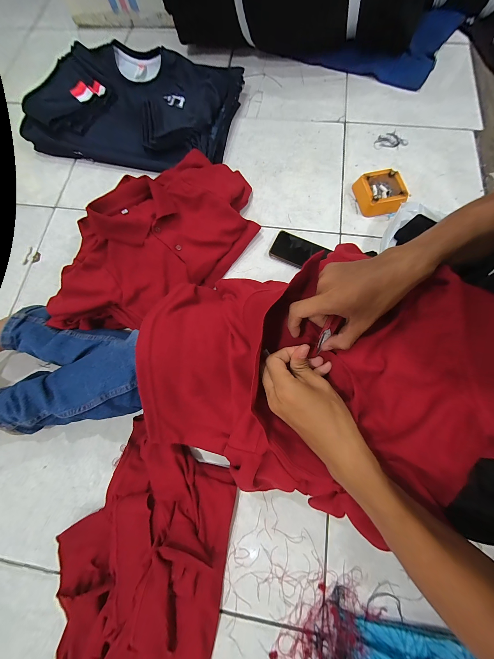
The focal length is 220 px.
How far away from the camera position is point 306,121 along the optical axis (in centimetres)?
67.4

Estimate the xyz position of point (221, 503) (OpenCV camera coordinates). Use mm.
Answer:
(-47, 315, 395)

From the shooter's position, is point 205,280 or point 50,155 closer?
point 205,280

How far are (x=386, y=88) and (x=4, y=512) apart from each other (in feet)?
4.739

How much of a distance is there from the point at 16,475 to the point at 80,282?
0.407 m

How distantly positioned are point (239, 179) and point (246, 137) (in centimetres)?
18.4

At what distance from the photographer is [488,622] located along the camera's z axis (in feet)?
0.566

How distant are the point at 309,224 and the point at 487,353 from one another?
0.488 metres

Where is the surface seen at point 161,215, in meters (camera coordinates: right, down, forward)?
(-0.190, -0.252, 0.481)

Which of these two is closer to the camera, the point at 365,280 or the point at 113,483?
the point at 365,280

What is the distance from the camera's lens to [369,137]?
2.095 feet

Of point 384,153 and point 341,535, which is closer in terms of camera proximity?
point 341,535

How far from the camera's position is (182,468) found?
410 millimetres

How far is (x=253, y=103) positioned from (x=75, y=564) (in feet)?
4.009

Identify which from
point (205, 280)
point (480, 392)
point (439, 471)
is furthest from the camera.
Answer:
point (205, 280)

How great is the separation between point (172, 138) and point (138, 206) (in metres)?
0.252

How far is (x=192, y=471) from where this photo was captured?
0.410 m

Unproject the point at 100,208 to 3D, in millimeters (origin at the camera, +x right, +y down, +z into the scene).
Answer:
(-303, -249, 449)

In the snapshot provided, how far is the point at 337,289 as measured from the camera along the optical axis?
9.25 inches

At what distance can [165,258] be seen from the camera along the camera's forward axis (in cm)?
48.1

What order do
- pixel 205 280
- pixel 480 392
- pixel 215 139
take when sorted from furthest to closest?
pixel 215 139 → pixel 205 280 → pixel 480 392

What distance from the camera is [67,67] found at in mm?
628

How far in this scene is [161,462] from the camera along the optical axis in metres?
0.413
